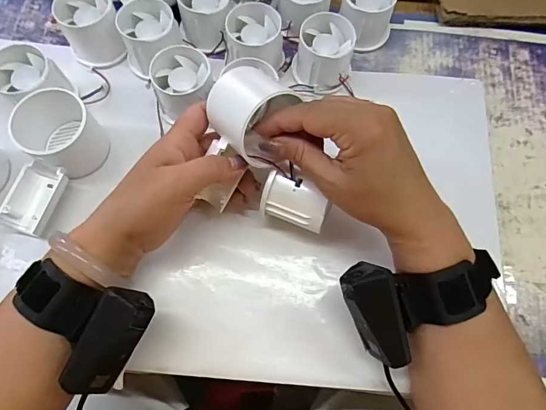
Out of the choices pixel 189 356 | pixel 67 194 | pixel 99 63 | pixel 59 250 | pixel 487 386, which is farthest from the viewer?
pixel 99 63

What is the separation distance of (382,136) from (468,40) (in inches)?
10.12

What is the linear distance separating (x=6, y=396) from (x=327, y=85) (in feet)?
1.124

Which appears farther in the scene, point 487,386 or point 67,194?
point 67,194

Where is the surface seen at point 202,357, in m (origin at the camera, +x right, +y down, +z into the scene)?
(-0.054, 0.118, 0.311)

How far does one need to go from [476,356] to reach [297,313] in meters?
0.132

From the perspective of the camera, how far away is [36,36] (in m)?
0.410

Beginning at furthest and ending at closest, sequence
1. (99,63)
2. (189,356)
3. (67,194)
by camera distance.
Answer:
(99,63), (67,194), (189,356)

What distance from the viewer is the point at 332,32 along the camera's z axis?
36.9cm

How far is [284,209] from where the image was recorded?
1.012 ft

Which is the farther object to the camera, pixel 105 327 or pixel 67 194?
pixel 67 194

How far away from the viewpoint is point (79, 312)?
26.6cm

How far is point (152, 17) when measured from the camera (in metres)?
0.370

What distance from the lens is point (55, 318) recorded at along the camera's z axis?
0.264 metres

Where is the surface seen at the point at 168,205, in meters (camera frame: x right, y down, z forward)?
(-0.070, 0.000, 0.270)

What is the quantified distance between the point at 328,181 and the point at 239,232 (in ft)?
0.378

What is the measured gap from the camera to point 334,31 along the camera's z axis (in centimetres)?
37.0

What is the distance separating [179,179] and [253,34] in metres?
0.178

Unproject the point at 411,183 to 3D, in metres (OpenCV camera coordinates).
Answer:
(0.089, -0.014, 0.253)

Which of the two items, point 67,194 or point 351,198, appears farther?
point 67,194

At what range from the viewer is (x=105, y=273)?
0.275 metres

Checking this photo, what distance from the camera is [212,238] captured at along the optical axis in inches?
13.55

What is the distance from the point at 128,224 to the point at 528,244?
0.329 m
